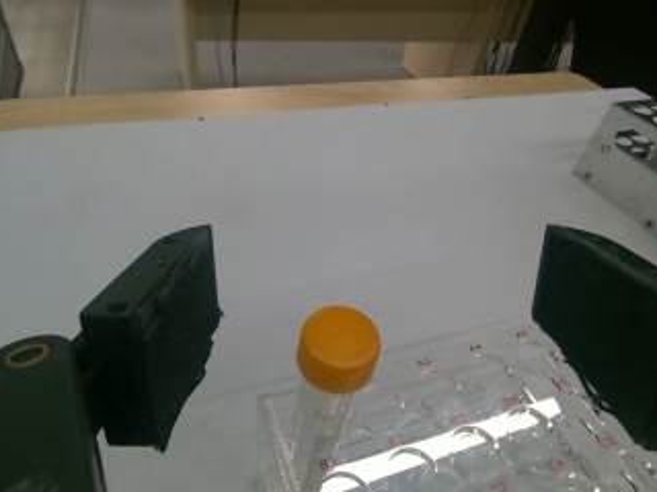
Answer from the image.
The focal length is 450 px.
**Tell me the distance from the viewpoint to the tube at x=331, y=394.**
11.2 cm.

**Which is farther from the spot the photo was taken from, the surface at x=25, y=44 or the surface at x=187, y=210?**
The surface at x=25, y=44.

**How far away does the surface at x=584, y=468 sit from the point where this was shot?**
14.7 cm.

